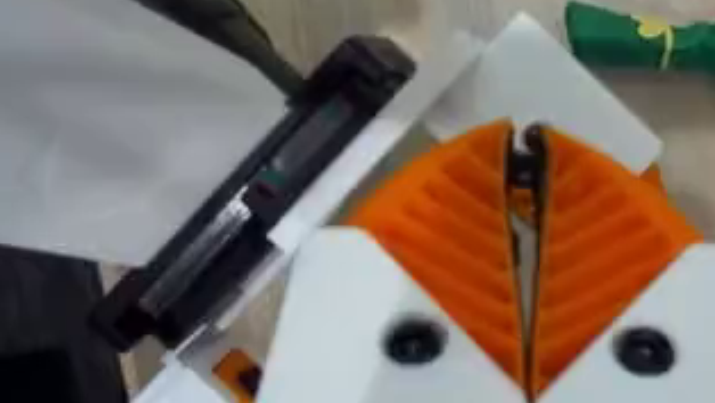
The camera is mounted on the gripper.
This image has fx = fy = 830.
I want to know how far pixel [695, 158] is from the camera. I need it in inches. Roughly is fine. 15 inches
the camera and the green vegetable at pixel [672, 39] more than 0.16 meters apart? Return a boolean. True
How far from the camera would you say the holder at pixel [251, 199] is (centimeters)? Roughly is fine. 22 centimeters
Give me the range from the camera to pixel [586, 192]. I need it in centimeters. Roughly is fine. 17 centimeters
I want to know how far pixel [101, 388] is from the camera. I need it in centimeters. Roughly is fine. 151 centimeters
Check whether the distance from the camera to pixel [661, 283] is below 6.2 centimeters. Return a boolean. False
